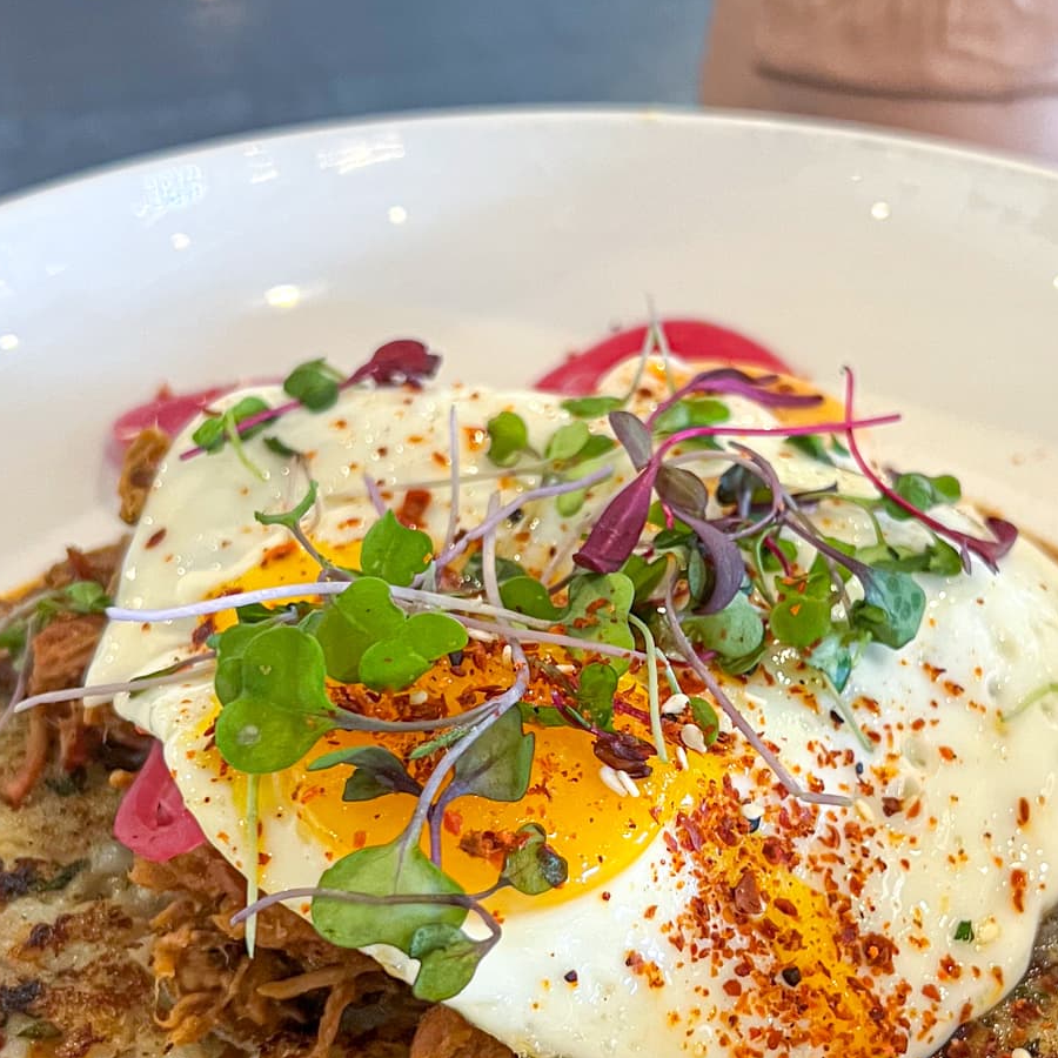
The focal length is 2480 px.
Measured along its longest side, the runny egg yolk at column 471, row 821 is about 2.3 in.
In the comparison between the runny egg yolk at column 471, row 821 and the pink pickled onion at column 678, row 343, the closer to the camera is the runny egg yolk.
Looking through the camera, the fried egg at column 709, row 832 is about 12.1 in away.
